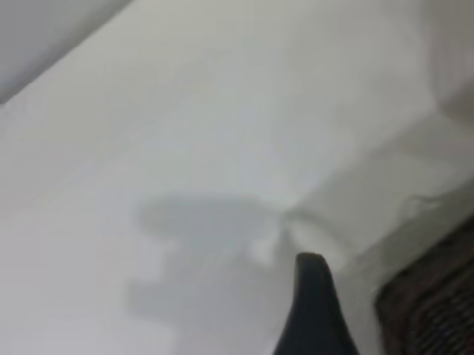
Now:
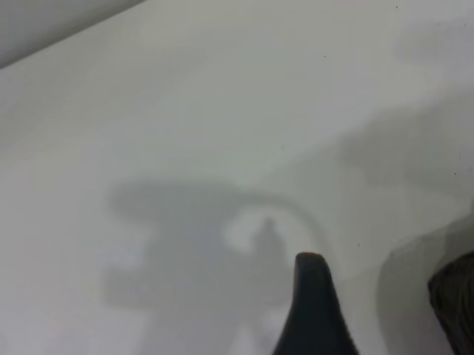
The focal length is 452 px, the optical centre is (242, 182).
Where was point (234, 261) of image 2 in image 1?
[173, 317]
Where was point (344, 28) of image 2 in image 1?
[243, 60]
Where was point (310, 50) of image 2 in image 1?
[214, 89]
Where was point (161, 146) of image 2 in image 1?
[80, 214]
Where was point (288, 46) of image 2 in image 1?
[191, 89]
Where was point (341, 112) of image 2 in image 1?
[256, 145]
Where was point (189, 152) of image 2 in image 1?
[110, 215]
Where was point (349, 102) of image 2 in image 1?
[261, 133]
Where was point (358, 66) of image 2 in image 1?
[264, 96]
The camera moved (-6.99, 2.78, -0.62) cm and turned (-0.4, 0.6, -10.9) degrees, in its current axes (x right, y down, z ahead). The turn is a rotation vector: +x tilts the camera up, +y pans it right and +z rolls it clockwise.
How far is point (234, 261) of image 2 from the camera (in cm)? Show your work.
Match in image 1: (173, 317)
Lens distortion: small
Corrected for the turn = (173, 317) rotated by (0.4, -0.6, 10.9) degrees = (144, 298)
Disparity in x = 144 - 234 = -90 px
Pixels from centre = 144 - 242 = -98 px
Depth = (focal length * move right - pixels from centre * move ahead) / disparity = (452 * (-6.99) - (-98) * (-0.62)) / (-90) = (-3159.48 - 60.76) / (-90) = -3220.24 / (-90) = 35.8 cm
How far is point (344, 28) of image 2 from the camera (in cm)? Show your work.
Match in image 1: (243, 60)
Lens distortion: small
Corrected for the turn = (243, 60) rotated by (0.4, -0.6, 10.9) degrees = (262, 59)
Disparity in x = 262 - 344 = -82 px
Pixels from centre = 262 - 242 = 20 px
Depth = (focal length * move right - pixels from centre * move ahead) / disparity = (452 * (-6.99) - 20 * (-0.62)) / (-82) = (-3159.48 - (-12.4)) / (-82) = -3147.08 / (-82) = 38.4 cm
